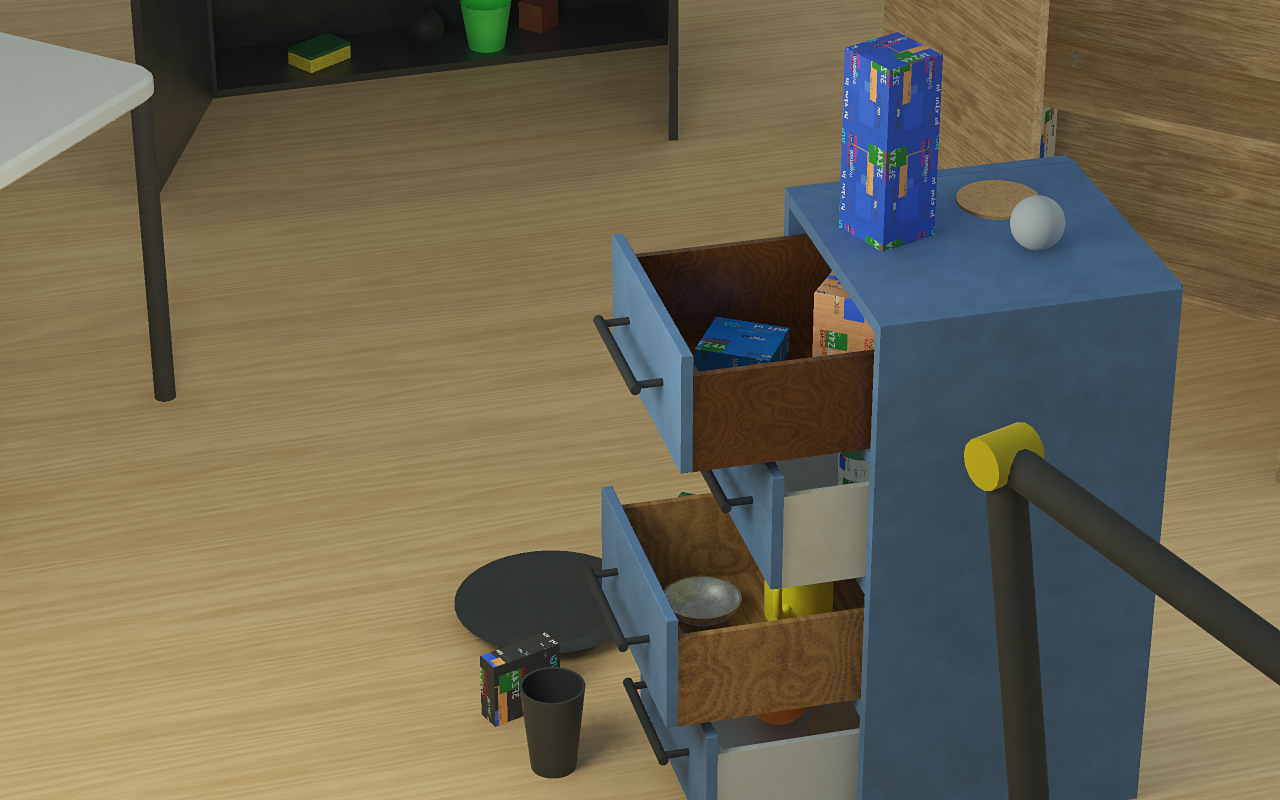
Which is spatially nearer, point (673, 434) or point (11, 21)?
point (673, 434)

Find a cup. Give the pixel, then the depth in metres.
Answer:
(552, 719), 3.540 metres

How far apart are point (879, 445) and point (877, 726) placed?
33.9 cm

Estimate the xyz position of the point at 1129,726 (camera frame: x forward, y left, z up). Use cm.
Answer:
(350.6, -52.1, -34.7)

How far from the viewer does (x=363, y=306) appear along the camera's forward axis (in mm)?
4548

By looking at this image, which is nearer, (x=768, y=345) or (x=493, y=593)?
(x=768, y=345)

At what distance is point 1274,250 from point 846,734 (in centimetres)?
149.7

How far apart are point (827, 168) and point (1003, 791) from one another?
5.320 feet

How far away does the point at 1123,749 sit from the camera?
3.519 meters

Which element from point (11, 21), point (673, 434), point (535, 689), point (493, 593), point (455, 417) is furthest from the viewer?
point (11, 21)

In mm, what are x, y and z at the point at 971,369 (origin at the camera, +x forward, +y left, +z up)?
(3234, -325, 30)

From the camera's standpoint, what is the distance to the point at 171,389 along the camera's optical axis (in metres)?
4.312

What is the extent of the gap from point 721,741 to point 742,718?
5.0 cm

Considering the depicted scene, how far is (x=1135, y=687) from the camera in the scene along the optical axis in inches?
137.08

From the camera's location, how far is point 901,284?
10.701ft

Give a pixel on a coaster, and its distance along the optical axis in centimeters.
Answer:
[992,198], 342.1 centimeters

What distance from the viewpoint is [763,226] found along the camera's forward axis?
4.762 meters

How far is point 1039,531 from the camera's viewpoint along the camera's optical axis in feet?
10.993

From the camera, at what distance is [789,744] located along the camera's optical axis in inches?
135.19
